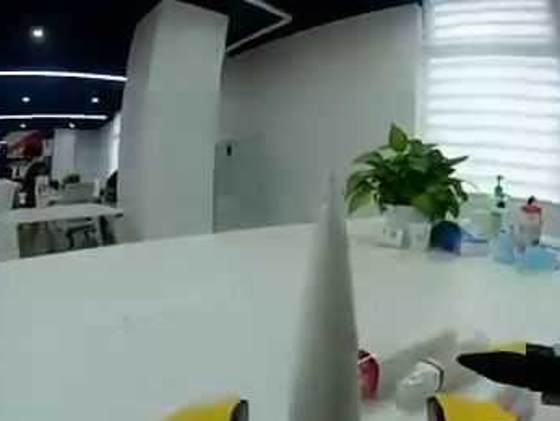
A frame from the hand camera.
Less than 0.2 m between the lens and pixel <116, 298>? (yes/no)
No
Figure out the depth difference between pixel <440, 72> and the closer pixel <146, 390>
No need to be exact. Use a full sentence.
Pixel <440, 72> is more remote from the camera than pixel <146, 390> by 2.0 m.
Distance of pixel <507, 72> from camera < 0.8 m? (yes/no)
No
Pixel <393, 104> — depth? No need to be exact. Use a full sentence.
The camera sees pixel <393, 104> at a depth of 2.5 m.
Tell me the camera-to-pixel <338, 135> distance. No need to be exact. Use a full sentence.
From the viewpoint of this photo, pixel <338, 135> is 2.9 m away.
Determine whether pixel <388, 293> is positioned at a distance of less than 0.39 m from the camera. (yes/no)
No
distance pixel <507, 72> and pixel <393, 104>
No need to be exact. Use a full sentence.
The distance of pixel <507, 72> from pixel <393, 104> is about 0.9 m.
